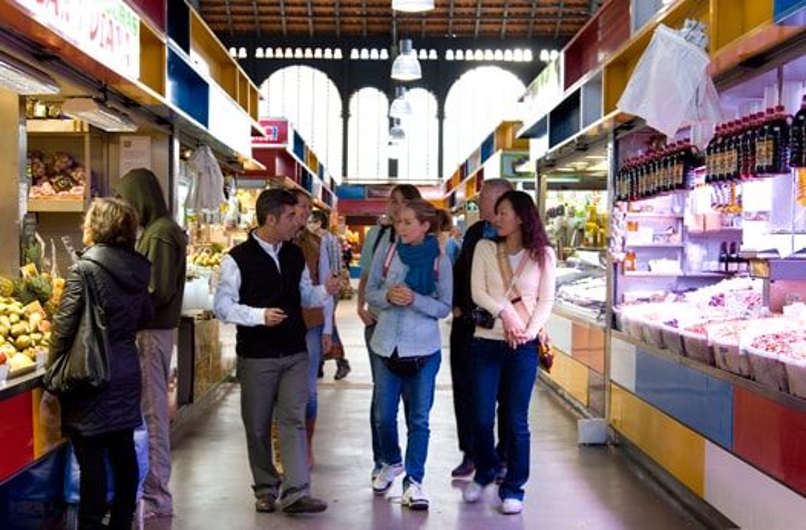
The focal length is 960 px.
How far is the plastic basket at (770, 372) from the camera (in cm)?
403.9
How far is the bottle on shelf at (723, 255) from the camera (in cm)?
744.9
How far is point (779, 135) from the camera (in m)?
4.328
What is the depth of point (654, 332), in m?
5.592
